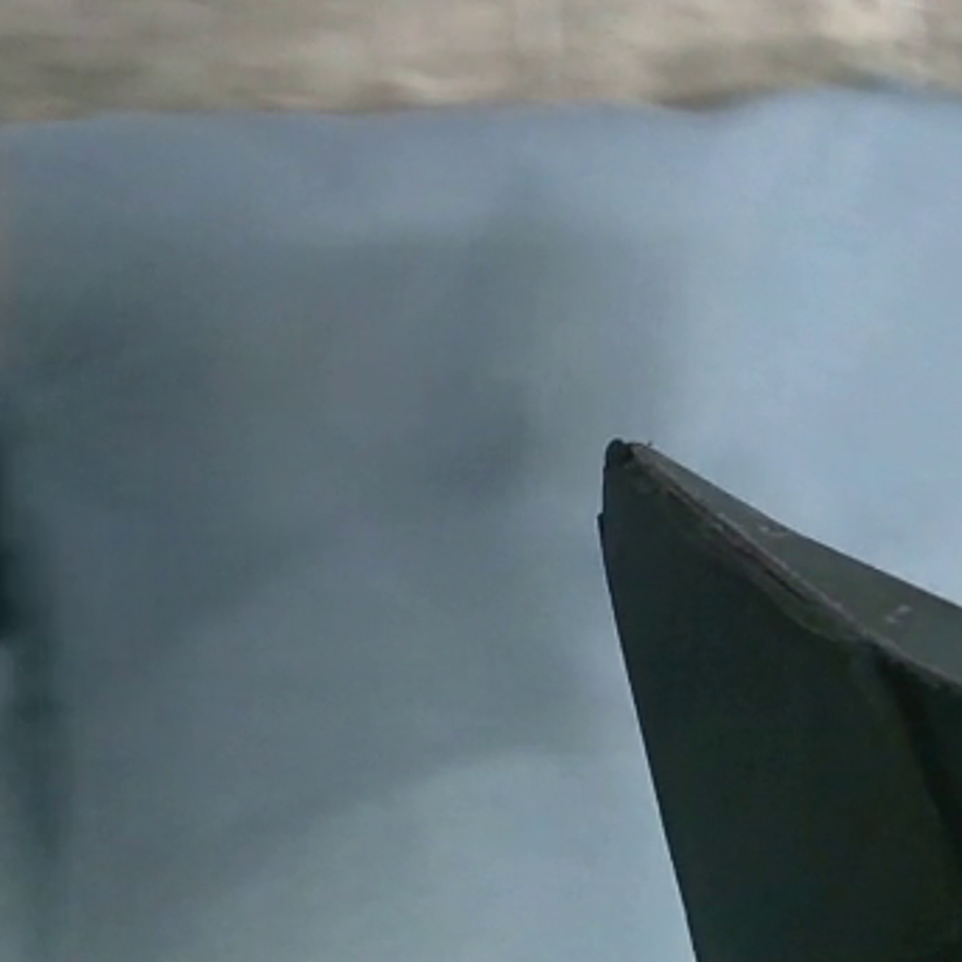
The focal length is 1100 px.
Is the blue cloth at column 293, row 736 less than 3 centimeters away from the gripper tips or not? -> Nope.
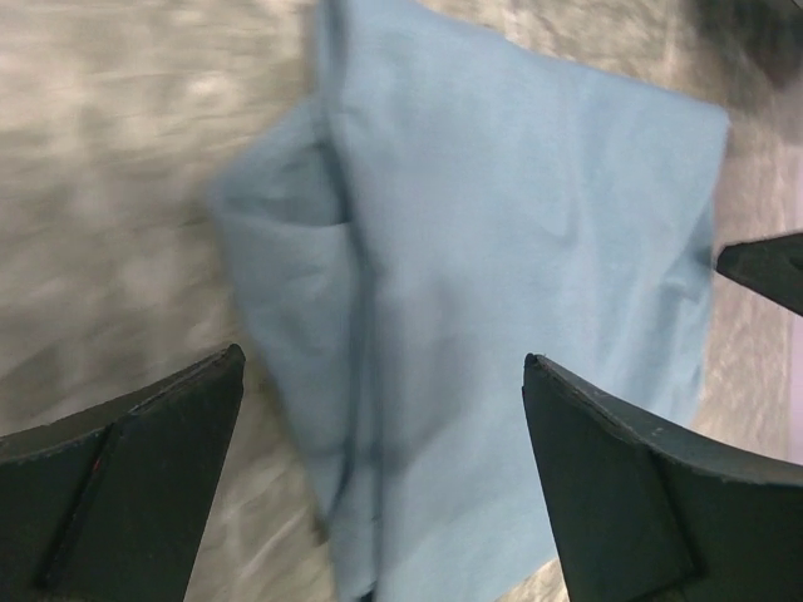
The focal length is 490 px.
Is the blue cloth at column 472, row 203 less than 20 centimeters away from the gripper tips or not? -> Yep.
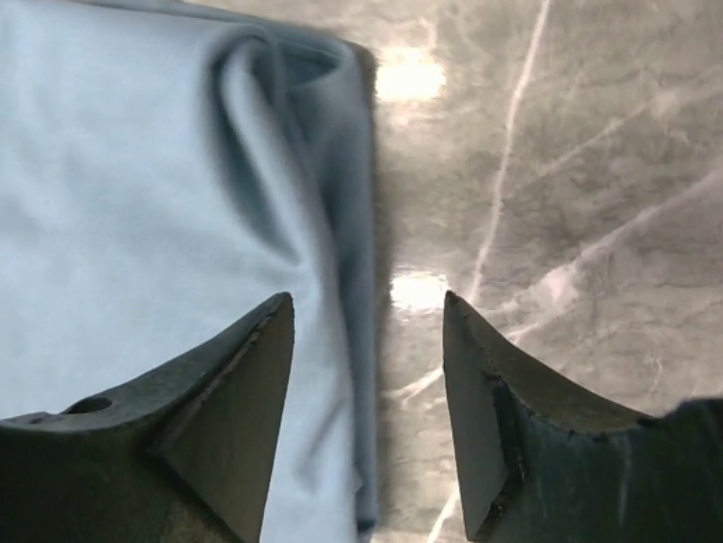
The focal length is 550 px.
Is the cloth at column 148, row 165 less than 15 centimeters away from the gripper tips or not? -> Yep.
